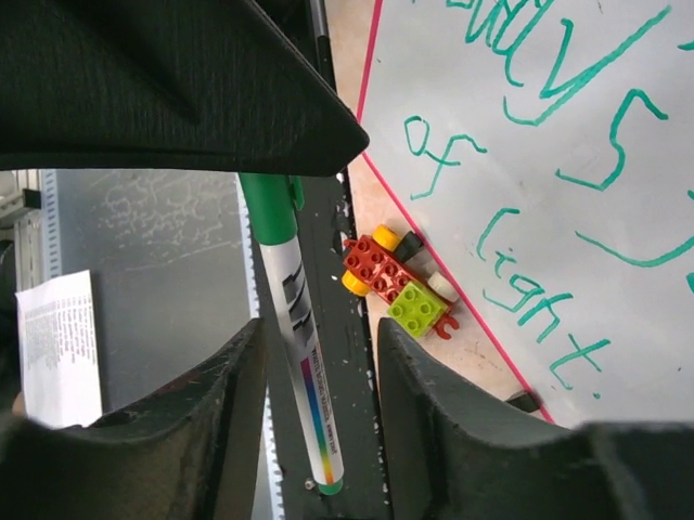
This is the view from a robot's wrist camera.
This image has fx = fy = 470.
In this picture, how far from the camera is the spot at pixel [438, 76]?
276 millimetres.
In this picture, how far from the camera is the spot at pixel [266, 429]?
471 millimetres.
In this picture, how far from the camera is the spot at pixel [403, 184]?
368 millimetres.
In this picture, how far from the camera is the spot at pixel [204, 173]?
529 millimetres.
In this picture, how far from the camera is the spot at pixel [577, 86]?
198 millimetres.
